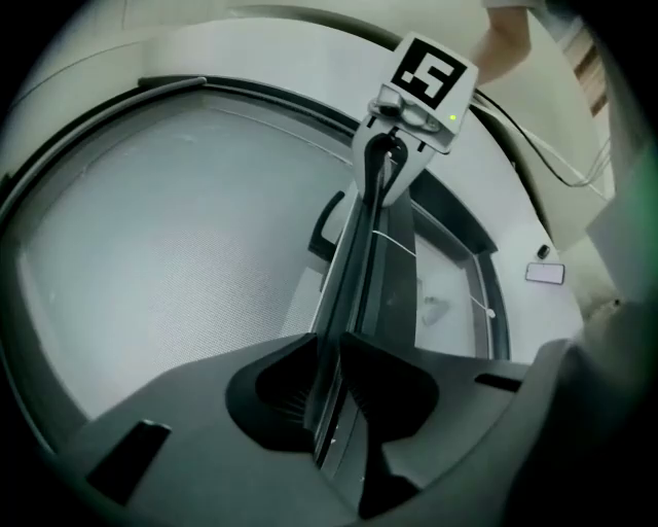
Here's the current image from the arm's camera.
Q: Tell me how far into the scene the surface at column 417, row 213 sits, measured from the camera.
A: 56.1 cm or so.
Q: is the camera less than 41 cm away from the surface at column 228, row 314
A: Yes
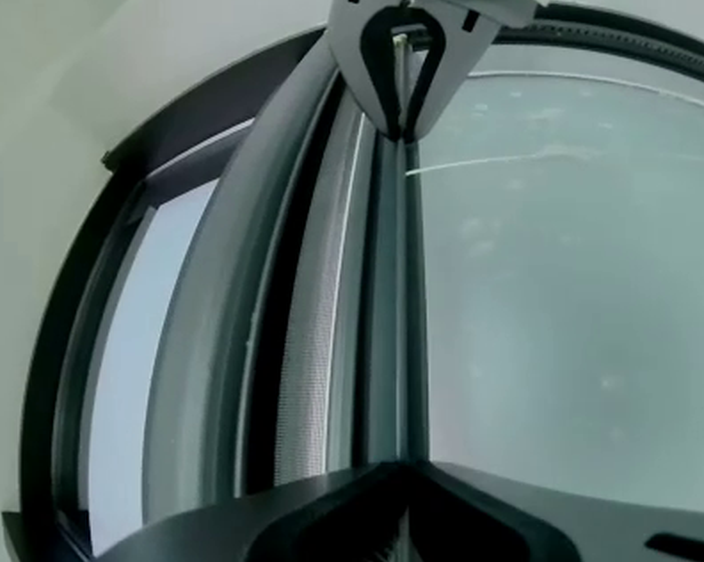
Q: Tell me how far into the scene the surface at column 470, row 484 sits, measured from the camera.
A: 6.1 cm or so.
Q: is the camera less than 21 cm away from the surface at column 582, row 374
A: Yes
